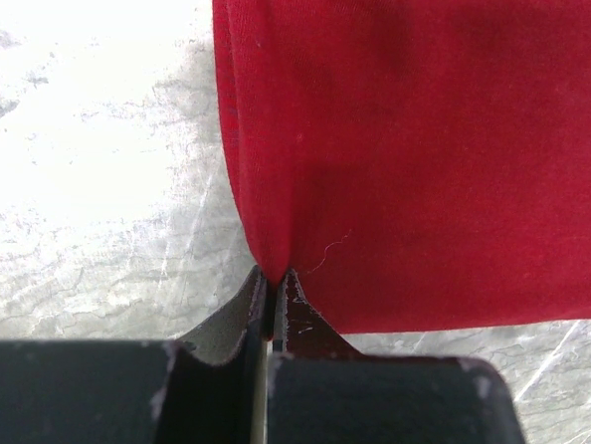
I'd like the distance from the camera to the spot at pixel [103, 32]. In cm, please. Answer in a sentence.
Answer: The z-distance from the camera to the spot at pixel [103, 32] is 11cm.
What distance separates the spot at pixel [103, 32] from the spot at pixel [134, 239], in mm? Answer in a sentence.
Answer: Taking depth into account, the spot at pixel [103, 32] and the spot at pixel [134, 239] are 66mm apart.
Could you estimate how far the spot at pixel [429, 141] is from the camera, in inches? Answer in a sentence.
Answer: The spot at pixel [429, 141] lies at roughly 5in from the camera.
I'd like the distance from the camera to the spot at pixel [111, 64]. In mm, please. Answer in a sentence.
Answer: The spot at pixel [111, 64] has a depth from the camera of 114mm.
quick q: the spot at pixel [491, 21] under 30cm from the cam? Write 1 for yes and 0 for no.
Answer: 1
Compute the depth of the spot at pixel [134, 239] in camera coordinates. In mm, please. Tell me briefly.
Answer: The spot at pixel [134, 239] is at a depth of 138mm.
